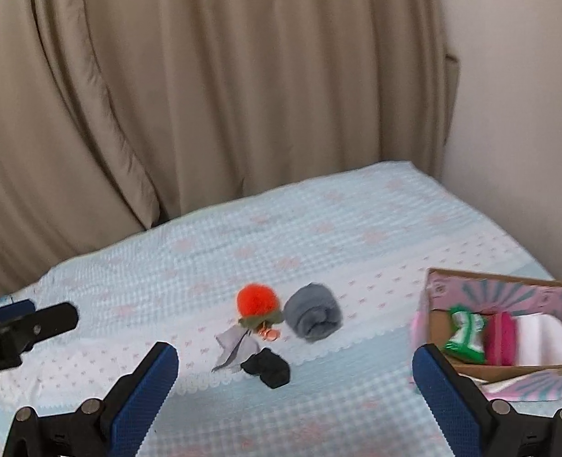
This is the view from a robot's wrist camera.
point 258,377 vs point 166,115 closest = point 258,377
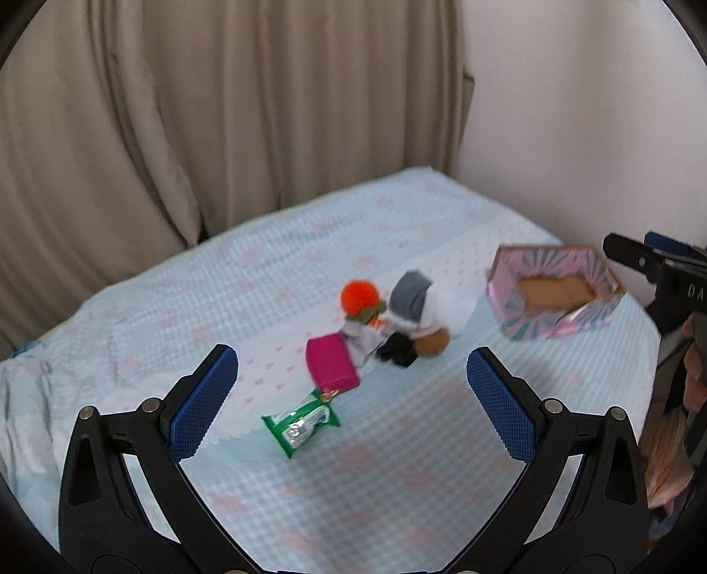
point 361,72 vs point 207,116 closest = point 207,116
